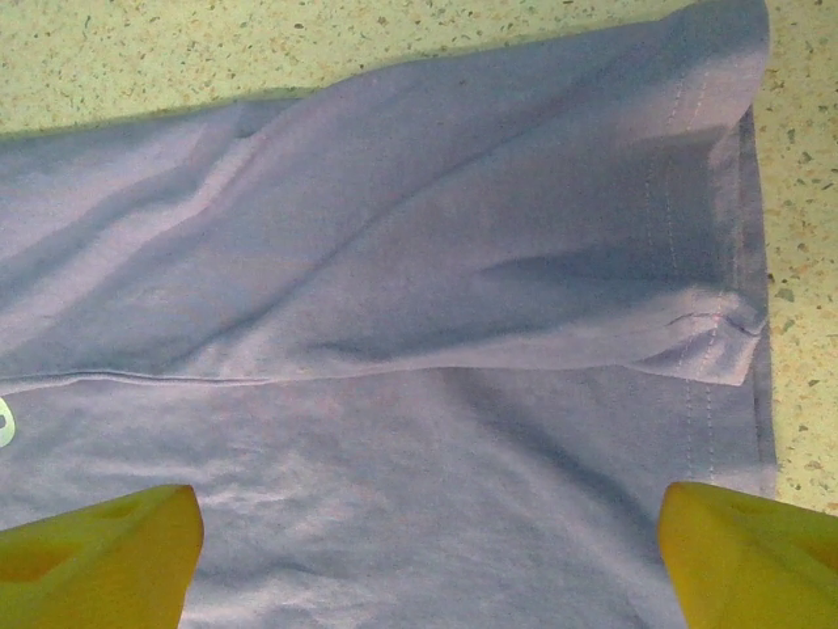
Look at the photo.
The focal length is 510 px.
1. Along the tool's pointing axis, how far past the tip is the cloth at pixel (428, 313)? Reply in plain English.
In the gripper's forward direction, the gap from the tips to the cloth at pixel (428, 313) measures 11 cm.
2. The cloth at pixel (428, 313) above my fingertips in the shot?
Yes.
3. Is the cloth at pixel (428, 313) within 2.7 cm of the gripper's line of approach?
yes
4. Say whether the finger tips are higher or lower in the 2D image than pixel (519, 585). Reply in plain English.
In the 2D image, the finger tips appear higher than pixel (519, 585).
